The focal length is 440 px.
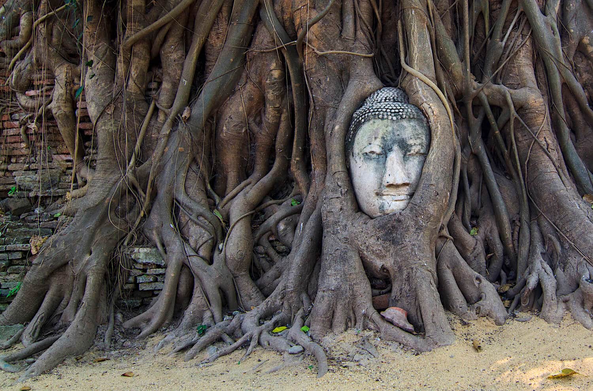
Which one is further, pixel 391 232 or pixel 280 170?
pixel 280 170

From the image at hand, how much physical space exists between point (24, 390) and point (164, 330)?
1.07 m

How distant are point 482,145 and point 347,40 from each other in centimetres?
150

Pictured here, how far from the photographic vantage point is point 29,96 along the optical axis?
4734 mm

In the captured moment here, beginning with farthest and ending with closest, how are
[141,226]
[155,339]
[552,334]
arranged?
[141,226] → [155,339] → [552,334]

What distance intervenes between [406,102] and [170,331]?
263 cm

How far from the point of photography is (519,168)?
361cm

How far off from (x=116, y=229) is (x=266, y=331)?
1817 millimetres

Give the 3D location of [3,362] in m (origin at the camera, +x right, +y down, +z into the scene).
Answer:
(-2.09, 1.19, 3.12)

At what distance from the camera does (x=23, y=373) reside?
2.97 meters

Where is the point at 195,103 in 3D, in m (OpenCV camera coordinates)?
(-1.01, -0.92, 4.39)

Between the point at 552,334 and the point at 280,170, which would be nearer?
the point at 552,334

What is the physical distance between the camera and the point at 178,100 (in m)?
4.33

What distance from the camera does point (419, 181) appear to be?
10.4ft

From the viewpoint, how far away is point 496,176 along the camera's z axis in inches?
152

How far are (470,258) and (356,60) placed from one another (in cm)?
190

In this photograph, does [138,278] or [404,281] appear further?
[138,278]

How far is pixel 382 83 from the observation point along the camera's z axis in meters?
3.82

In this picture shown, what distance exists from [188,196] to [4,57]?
9.24 feet

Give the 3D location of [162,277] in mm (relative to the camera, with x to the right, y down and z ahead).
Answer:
(-1206, 741, 3941)

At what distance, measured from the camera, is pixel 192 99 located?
4.50m

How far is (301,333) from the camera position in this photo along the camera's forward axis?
9.77ft

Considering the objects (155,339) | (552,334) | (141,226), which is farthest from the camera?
(141,226)
